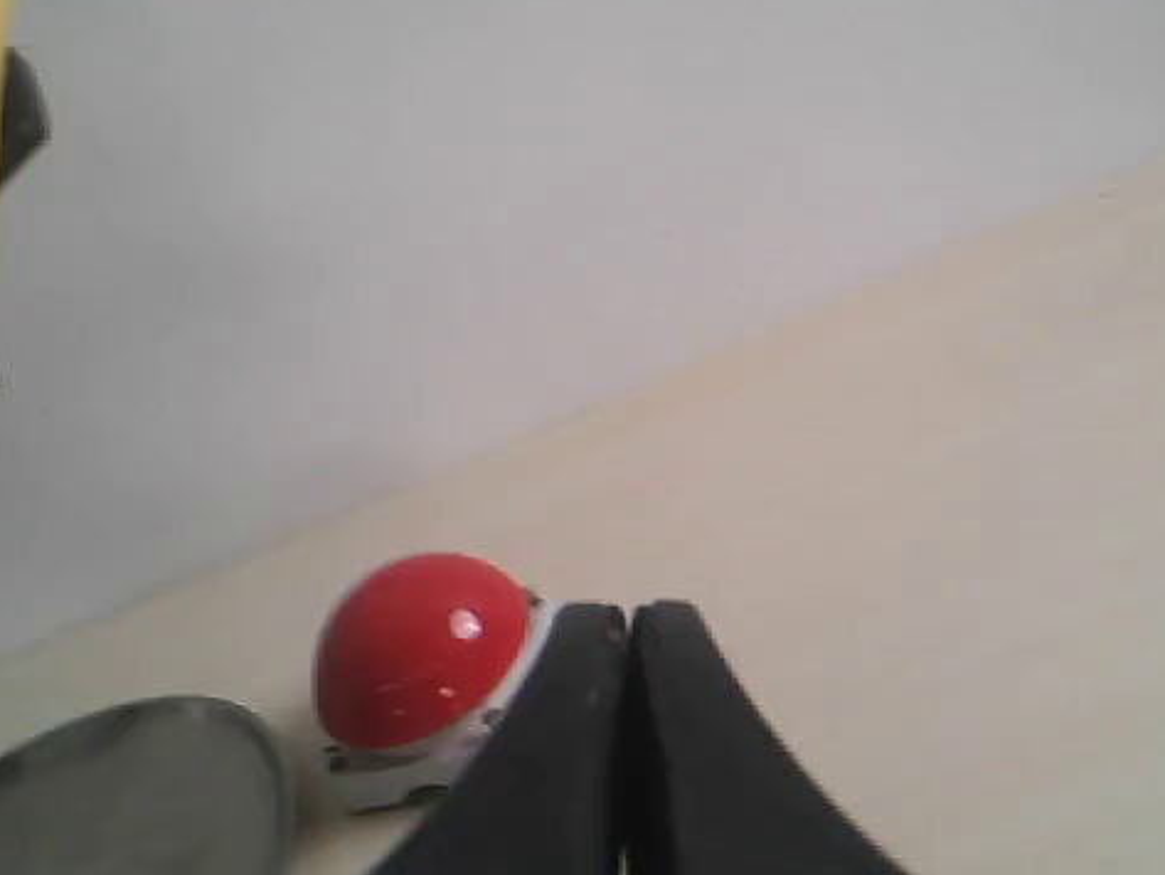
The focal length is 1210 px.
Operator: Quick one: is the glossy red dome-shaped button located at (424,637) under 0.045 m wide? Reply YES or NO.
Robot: NO
